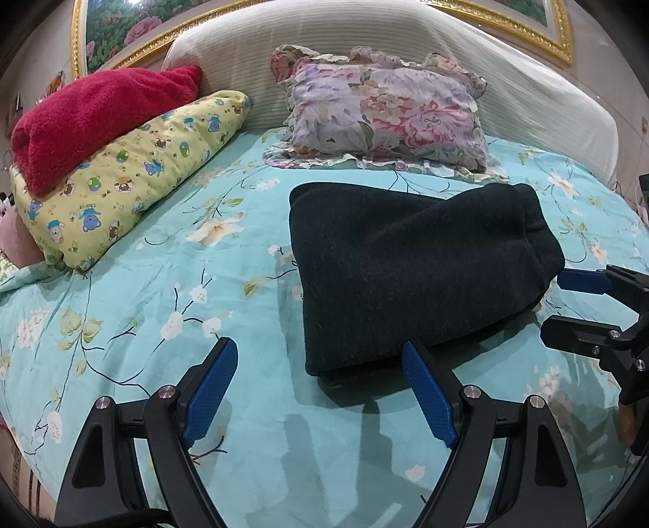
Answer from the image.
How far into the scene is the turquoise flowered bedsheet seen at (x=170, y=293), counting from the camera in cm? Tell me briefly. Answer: It's about 20.5 cm away.
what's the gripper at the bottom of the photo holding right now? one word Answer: nothing
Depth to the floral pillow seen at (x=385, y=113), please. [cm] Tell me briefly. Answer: Roughly 35.5 cm.
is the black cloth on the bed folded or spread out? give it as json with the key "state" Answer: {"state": "folded"}
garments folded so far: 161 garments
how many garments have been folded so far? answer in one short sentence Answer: 161 garments have been folded so far.
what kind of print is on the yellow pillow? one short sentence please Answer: It has a print of small colourful cartoon characters.
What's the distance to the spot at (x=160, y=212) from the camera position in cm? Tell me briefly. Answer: The depth is 32.6 cm.
